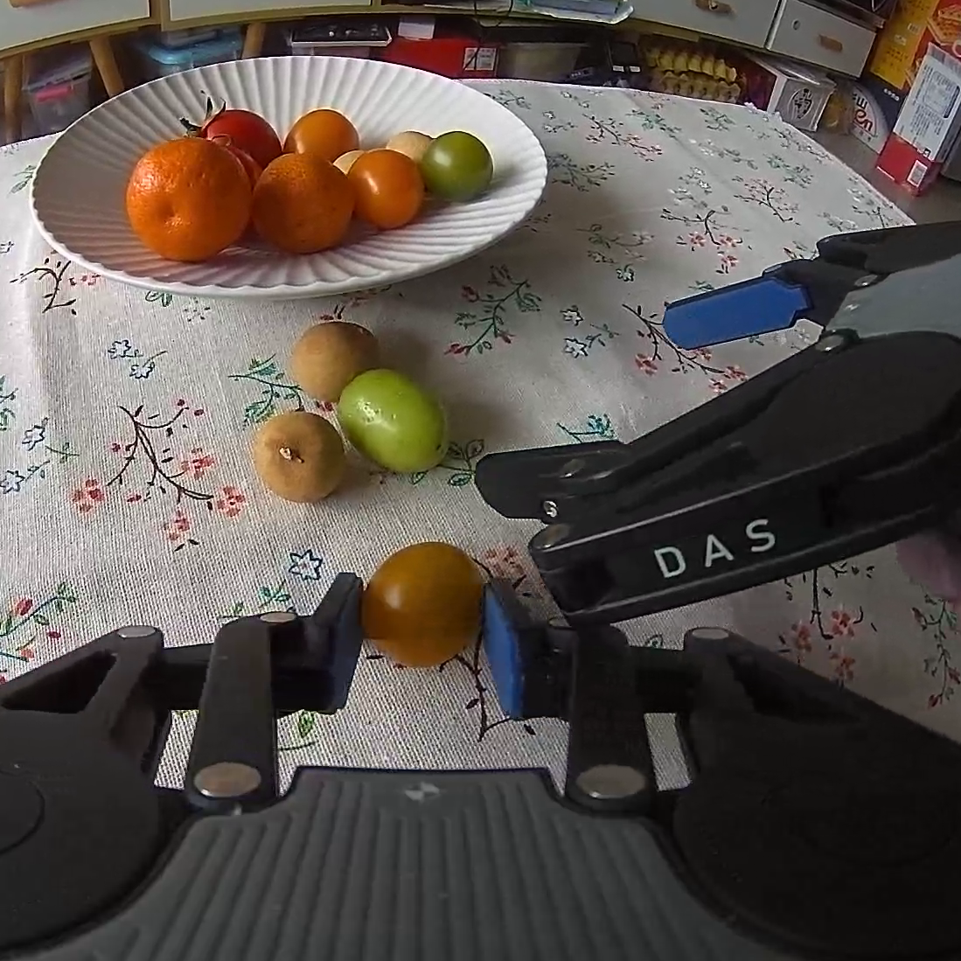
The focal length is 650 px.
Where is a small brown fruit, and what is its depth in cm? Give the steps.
Pixel: (297, 448)
Edges: (252, 456), (344, 456)
Apparent size = 344 - 252 = 92 px
True size ≈ 2.4 cm
Depth = focal length · true size / apparent size = 650 · 2.4 / 92 = 17.0 cm
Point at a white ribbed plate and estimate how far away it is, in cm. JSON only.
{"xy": [83, 171], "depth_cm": 22.1}
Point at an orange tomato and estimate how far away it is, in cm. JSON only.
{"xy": [389, 187], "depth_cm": 22.0}
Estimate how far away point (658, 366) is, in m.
0.233
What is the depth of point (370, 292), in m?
0.234
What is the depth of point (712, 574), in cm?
9.3
